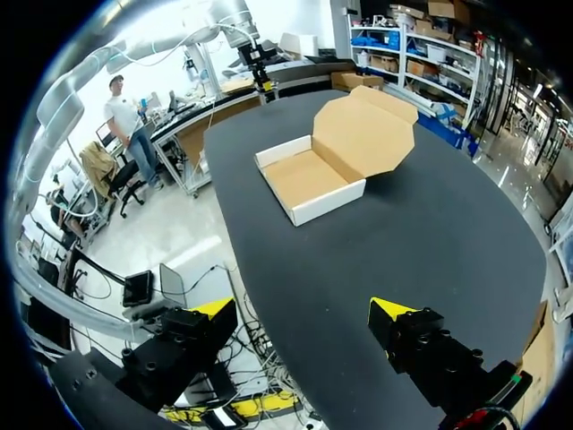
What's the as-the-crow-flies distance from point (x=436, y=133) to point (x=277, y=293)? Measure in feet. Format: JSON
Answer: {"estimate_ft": 8.4}
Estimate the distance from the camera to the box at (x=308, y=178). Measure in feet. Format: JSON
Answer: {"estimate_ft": 1.3}
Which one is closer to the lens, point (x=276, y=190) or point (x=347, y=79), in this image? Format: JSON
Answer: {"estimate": "point (x=276, y=190)"}
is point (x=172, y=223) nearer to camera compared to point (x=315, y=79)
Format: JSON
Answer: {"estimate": true}
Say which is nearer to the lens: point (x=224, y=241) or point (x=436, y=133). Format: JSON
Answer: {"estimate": "point (x=224, y=241)"}
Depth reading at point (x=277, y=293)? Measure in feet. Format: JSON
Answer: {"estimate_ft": 0.9}
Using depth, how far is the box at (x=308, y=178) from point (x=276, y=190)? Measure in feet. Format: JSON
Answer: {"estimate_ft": 0.3}
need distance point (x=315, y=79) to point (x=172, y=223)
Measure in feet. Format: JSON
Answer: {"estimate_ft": 7.5}
